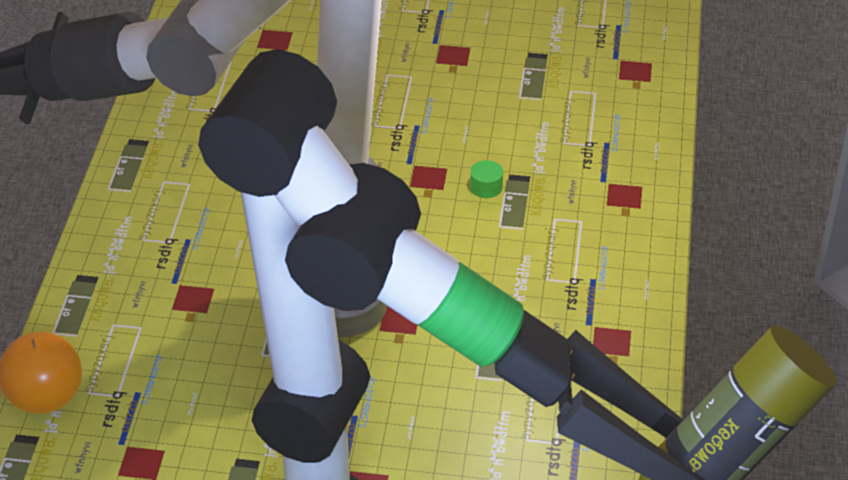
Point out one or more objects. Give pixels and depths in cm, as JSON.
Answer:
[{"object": "cylinder", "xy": [486, 179], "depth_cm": 184.0}]

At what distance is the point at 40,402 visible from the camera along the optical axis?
1.61m

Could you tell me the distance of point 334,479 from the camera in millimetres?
1471

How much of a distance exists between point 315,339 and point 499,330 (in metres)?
0.17

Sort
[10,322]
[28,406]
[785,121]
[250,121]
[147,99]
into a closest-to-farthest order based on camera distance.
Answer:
[250,121] → [28,406] → [147,99] → [10,322] → [785,121]

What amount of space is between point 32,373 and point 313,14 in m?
0.64

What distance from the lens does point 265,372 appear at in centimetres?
168.5

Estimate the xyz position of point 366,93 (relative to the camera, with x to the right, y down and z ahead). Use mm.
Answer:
(-49, -124, 1528)

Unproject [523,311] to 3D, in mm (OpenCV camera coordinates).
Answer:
(69, 50, 1257)

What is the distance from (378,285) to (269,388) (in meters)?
0.24

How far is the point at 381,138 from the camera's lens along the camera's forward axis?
191.8 centimetres

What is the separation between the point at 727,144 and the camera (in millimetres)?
3081

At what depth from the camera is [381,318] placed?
5.664 ft

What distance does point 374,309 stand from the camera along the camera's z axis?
5.594ft

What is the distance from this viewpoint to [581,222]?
1.83m

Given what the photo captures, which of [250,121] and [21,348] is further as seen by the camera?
[21,348]

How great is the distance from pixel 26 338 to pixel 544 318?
485 mm

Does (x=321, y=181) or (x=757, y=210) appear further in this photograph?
(x=757, y=210)
